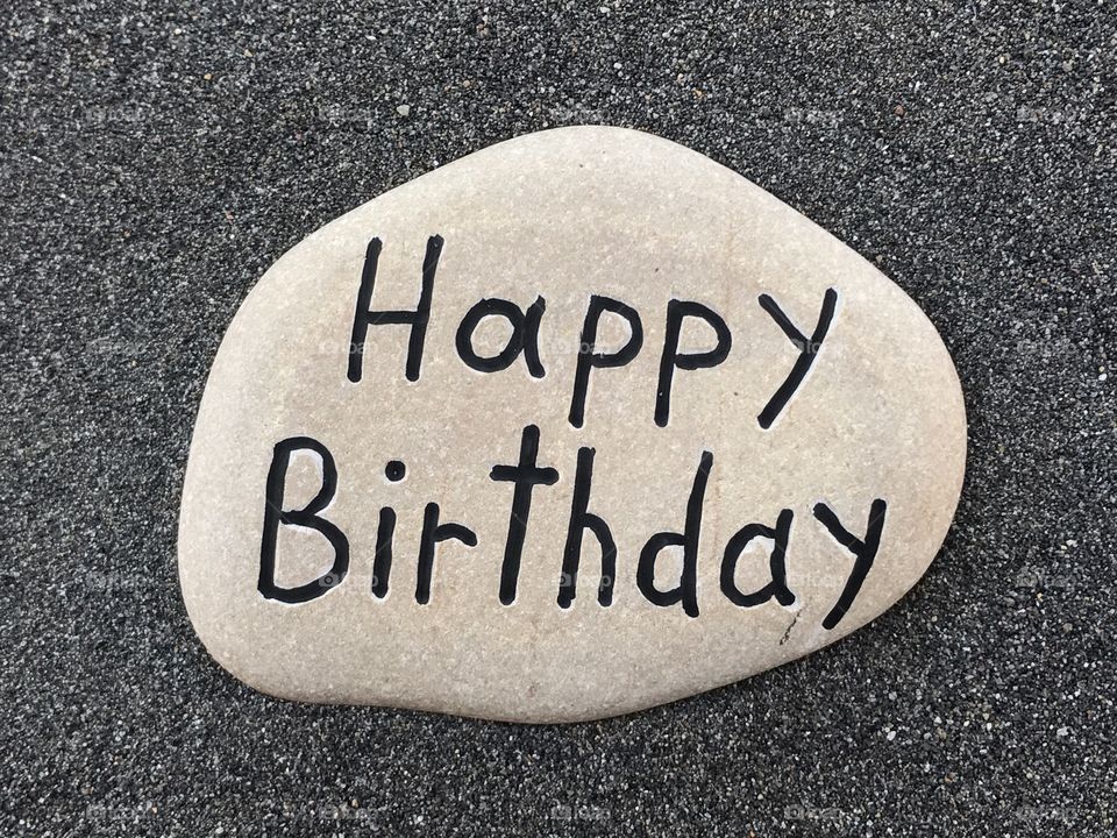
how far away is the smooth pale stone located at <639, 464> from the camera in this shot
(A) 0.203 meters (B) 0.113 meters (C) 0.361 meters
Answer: (A)
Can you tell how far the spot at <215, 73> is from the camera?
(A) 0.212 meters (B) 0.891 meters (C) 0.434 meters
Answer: (A)
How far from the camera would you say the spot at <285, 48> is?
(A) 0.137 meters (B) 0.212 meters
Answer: (B)
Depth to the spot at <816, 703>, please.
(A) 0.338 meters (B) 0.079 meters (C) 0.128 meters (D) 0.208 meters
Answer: (D)
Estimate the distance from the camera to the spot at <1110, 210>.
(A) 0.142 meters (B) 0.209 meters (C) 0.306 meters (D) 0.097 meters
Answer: (B)
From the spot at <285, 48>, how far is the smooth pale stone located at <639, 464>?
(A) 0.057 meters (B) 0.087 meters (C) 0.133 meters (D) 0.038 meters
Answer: (B)
